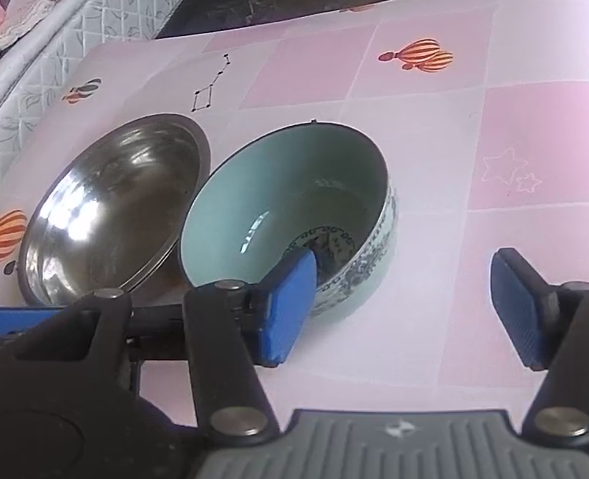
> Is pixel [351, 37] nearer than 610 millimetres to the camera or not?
Yes.
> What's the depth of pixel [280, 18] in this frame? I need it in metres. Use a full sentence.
The range from the camera to pixel [280, 18] is 1.486 metres.
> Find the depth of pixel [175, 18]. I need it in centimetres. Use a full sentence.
From where the picture was taken, pixel [175, 18] is about 118.6 centimetres away.
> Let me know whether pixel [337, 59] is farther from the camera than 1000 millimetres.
No.
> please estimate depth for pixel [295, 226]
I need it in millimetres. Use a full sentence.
Pixel [295, 226] is at a depth of 310 millimetres.
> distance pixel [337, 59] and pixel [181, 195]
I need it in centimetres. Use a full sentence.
The distance from pixel [337, 59] to pixel [181, 195] is 16.5 centimetres.
